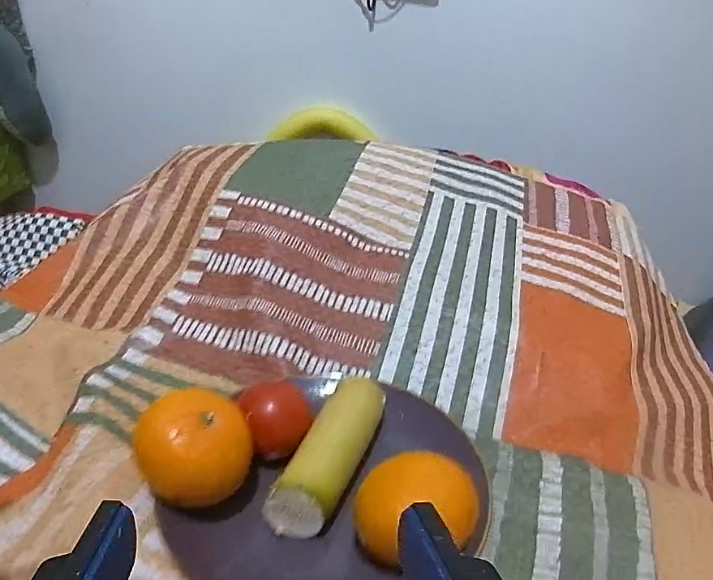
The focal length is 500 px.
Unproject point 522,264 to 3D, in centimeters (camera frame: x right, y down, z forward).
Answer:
(16.4, -3.0, 47.7)

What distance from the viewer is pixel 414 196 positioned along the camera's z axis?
53.4 centimetres

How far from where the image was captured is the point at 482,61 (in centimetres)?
110.2

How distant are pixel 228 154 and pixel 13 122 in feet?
3.760

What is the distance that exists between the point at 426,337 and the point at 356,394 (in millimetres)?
115

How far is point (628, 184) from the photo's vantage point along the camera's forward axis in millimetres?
1173

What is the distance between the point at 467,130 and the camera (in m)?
1.201

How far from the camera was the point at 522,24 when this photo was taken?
3.397 ft

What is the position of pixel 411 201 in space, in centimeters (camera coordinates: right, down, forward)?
(6.0, -9.5, 53.0)

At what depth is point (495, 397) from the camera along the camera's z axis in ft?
1.205

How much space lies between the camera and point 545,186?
1.934 ft

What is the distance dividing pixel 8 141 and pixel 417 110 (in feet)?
3.934

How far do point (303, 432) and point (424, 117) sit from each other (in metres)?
1.073

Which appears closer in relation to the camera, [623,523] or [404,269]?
[623,523]

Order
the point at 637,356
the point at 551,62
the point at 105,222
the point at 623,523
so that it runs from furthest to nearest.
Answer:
the point at 551,62, the point at 105,222, the point at 637,356, the point at 623,523

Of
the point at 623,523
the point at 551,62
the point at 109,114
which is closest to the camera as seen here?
the point at 623,523

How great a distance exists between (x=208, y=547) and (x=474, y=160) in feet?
1.746

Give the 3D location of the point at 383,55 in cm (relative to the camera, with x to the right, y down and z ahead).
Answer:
(8.6, -57.5, 113.7)

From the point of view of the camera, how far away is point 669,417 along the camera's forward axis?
355mm

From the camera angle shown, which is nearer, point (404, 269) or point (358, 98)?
point (404, 269)

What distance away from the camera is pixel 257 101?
4.073ft

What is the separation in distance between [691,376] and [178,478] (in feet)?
1.521

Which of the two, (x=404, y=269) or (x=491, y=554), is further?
(x=404, y=269)
